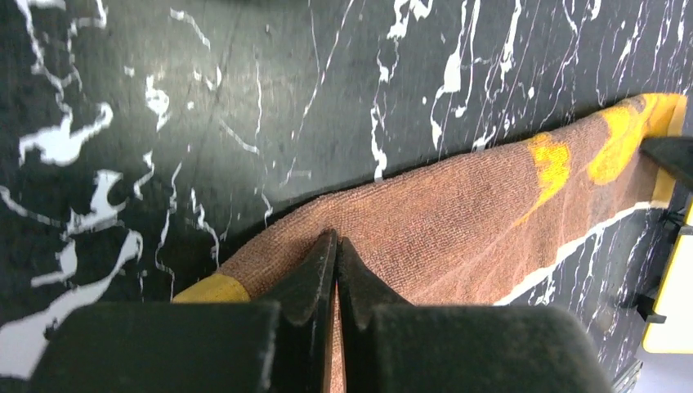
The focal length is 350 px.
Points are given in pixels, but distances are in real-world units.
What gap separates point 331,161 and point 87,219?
0.275 feet

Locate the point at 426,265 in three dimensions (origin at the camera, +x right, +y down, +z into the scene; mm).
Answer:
(40, 30, 162)

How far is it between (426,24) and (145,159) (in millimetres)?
126

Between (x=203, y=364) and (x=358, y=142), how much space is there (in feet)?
0.412

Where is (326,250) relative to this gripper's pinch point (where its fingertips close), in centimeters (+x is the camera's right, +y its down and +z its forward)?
(-0.3, -0.1, -2.7)

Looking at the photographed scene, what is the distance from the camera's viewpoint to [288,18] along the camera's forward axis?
0.387ft

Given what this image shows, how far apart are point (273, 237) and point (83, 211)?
5.7 centimetres

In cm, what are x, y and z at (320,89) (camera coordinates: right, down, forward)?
(-0.7, -4.1, 13.2)

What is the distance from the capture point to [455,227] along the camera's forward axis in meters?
0.172

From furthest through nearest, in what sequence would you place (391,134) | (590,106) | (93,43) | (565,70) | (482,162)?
(590,106), (565,70), (482,162), (391,134), (93,43)

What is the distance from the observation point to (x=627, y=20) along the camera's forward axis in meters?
0.278

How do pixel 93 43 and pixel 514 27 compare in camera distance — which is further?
pixel 514 27

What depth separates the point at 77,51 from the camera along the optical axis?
8.8 centimetres

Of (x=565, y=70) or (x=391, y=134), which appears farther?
(x=565, y=70)

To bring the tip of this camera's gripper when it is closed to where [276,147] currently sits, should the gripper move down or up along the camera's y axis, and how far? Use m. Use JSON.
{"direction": "up", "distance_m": 0.037}

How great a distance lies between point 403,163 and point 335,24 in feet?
0.224

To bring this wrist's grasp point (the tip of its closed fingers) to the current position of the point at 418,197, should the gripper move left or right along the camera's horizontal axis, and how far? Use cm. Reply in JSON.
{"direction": "right", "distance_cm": 3.8}

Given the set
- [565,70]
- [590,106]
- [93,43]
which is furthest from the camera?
[590,106]

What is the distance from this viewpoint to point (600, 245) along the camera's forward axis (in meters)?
0.379

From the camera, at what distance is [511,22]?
0.626 feet

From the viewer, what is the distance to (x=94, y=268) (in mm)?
102

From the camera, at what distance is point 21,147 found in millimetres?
86

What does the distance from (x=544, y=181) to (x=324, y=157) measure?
0.478 ft

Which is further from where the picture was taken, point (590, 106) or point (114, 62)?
point (590, 106)

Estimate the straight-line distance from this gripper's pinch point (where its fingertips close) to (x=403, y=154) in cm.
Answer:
5.4

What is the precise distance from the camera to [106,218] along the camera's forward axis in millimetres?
101

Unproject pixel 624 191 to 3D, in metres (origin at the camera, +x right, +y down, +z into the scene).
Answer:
(0.284, -0.008, 0.349)
